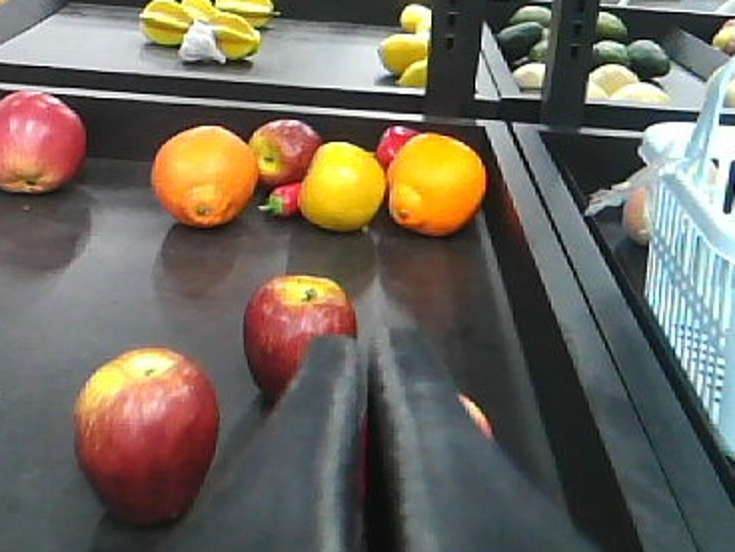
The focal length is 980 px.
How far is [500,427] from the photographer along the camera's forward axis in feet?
2.13

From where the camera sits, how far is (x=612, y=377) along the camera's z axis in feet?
1.91

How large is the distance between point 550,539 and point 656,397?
507 millimetres

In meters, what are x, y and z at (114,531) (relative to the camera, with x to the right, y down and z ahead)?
(-0.130, 0.130, 0.531)

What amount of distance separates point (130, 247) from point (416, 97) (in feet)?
1.37

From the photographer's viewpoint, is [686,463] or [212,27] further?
[212,27]

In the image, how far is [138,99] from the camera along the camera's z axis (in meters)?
1.04

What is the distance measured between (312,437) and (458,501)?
0.02 m

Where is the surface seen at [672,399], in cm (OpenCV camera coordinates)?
(16.9, 6.7, 56.3)

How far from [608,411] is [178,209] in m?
0.46

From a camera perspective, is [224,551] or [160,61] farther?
[160,61]

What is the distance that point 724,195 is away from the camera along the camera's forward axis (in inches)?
31.56

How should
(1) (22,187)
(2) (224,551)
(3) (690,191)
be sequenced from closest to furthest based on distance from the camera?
(2) (224,551), (3) (690,191), (1) (22,187)

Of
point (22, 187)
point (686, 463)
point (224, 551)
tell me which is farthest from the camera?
point (22, 187)

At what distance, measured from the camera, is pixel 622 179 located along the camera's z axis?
41.57 inches

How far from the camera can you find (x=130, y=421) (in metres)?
0.50

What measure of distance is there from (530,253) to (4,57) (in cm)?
97.0

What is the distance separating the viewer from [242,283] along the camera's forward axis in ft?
2.65

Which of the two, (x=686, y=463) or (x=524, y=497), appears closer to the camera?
(x=524, y=497)

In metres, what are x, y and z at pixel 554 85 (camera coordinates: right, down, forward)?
(0.201, -0.205, 1.049)

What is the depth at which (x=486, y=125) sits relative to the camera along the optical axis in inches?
41.33

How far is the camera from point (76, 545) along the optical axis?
0.52 m

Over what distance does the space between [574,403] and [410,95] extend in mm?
618
